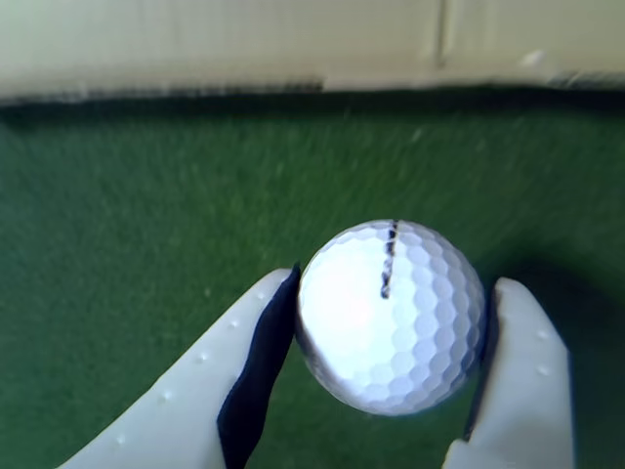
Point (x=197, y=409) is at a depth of 6.5 cm.
